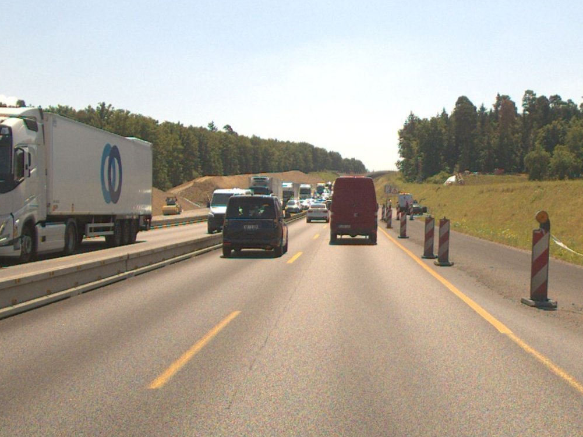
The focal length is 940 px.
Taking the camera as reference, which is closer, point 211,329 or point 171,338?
point 171,338

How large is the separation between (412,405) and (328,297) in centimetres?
887

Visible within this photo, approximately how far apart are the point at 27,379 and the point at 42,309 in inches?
236

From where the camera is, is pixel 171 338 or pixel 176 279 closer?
pixel 171 338

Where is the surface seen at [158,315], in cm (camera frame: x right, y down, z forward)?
(-190, 132, 1371)

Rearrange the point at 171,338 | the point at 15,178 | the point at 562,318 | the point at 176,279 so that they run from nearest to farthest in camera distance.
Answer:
1. the point at 171,338
2. the point at 562,318
3. the point at 176,279
4. the point at 15,178

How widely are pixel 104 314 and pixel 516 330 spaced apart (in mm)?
5788

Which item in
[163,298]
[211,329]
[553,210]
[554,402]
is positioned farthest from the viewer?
[553,210]

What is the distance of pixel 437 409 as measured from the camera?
712cm

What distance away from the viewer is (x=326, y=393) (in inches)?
312

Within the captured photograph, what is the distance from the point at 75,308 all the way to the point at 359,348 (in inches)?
222

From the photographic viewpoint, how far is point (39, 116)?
26.6 metres

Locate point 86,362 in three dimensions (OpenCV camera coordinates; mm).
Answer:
(-2004, 1347, 9430)

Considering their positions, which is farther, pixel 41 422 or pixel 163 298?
pixel 163 298

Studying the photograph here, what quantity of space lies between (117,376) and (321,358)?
2.09 m

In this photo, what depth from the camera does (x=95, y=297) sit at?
52.8 feet

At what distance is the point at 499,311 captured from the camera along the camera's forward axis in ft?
46.4

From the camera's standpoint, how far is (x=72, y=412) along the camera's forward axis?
23.4 feet

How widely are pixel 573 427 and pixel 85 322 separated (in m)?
7.83

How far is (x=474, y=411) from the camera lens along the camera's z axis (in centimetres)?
710

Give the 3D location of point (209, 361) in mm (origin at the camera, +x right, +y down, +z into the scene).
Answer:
(-808, 1358, 9488)

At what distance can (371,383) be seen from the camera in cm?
820

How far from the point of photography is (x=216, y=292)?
56.1ft
